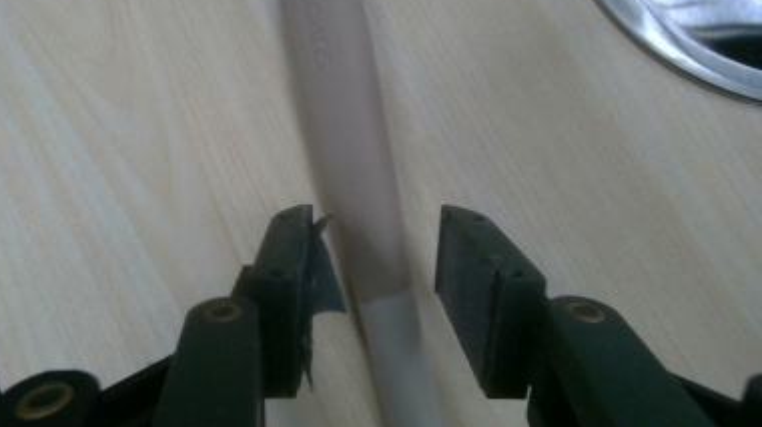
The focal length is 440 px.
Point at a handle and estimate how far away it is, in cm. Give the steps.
Position in the image: (343, 141)
Opposite edges: (333, 215), (400, 203)
Size in the image = √((400 - 333)² + (215 - 203)²) = 68 px
True size ≈ 1.9 cm
Distance from the camera = focal length × true size / size in the image = 440 × 1.9 / 68 = 12.3 cm
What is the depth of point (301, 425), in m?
0.119
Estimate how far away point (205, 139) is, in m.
0.129
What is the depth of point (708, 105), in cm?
13.1
